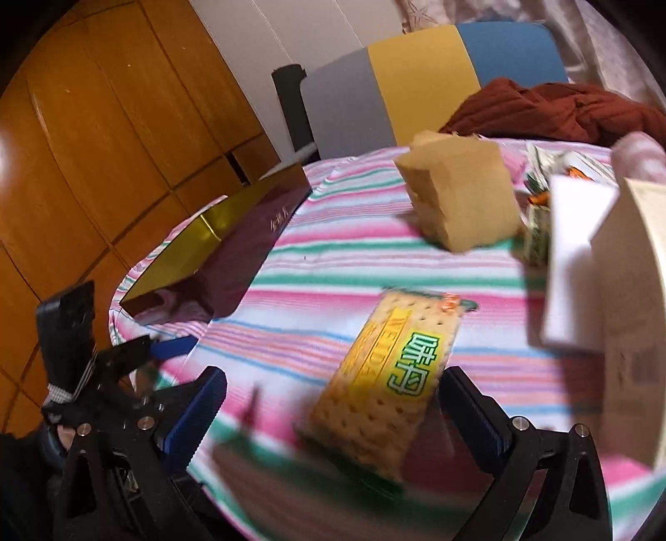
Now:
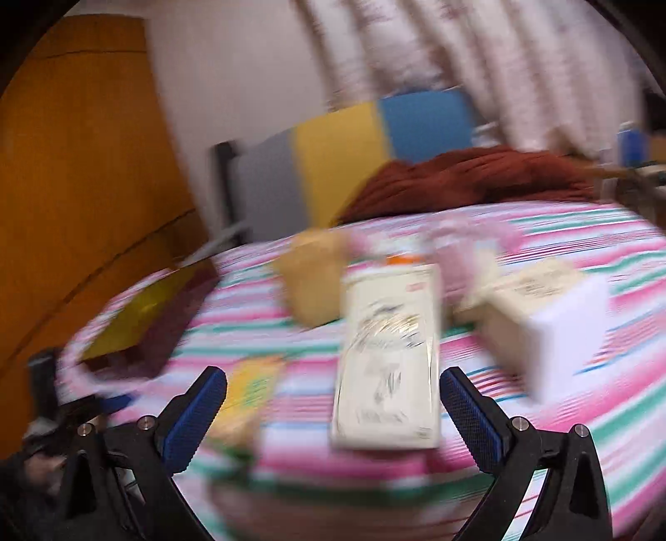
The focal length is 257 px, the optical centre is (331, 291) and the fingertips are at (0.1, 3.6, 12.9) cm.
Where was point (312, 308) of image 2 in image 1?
[464, 224]
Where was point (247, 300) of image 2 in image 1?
[355, 212]
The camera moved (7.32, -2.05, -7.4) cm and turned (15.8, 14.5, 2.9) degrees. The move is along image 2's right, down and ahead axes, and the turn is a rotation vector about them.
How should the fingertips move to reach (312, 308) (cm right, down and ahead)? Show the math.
Same point in image 1: (464, 224)
Lens distortion: too large to triangulate
Estimated depth ≈ 26.2 cm
Right of the camera = (x − centre x) × depth / focal length = (312 − 331) × 26.2 / 257 = -1.9 cm
Down from the camera = (y − centre y) × depth / focal length = (308 − 291) × 26.2 / 257 = 1.7 cm
Offset = (right, down, depth) − fingertips = (-1.9, 1.7, 26.2) − (0.1, 3.6, 12.9) = (-2.0, -1.9, 13.3) cm
Would the fingertips close on that exact spot? no
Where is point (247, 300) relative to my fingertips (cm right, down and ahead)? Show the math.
Same point in image 1: (355, 212)
Lens distortion: too large to triangulate
Estimated depth ≈ 36.0 cm
Right of the camera ≈ -12.2 cm
Down from the camera ≈ 1.2 cm
Offset = (right, down, depth) − fingertips = (-12.2, 1.2, 36.0) − (0.1, 3.6, 12.9) = (-12.3, -2.4, 23.1) cm
Would the fingertips close on that exact spot? no
